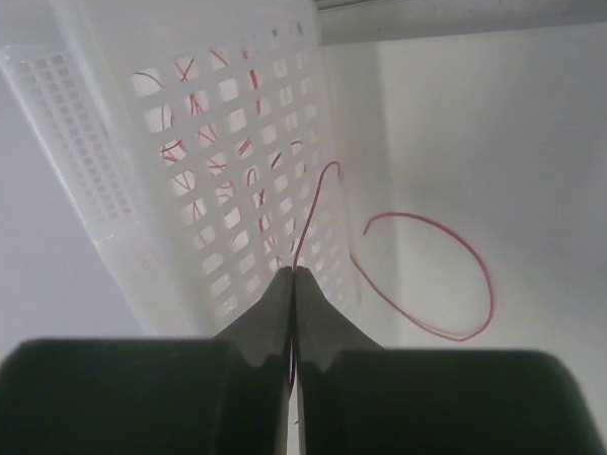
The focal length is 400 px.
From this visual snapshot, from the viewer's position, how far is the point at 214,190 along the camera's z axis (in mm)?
127

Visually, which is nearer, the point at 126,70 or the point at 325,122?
the point at 126,70

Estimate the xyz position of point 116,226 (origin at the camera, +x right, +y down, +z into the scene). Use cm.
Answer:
(-20.7, -0.1, 43.2)

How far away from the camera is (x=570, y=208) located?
5.10 inches

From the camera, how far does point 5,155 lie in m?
0.38

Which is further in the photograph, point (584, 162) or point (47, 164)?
point (47, 164)

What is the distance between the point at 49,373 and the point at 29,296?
49.6 cm

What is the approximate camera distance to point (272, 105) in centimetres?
14.9

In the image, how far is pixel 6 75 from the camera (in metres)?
0.35

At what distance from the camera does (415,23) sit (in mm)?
142

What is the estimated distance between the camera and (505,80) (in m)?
0.13

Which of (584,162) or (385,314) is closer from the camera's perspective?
(584,162)

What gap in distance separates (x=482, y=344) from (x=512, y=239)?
0.07 metres

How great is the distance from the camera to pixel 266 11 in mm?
138

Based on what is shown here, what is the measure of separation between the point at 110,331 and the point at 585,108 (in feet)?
1.77

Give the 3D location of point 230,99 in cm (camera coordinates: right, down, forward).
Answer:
(-2.4, -4.2, 13.1)

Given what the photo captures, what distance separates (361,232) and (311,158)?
60 mm

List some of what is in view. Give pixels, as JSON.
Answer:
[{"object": "thin pink-red cable", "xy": [313, 206]}]
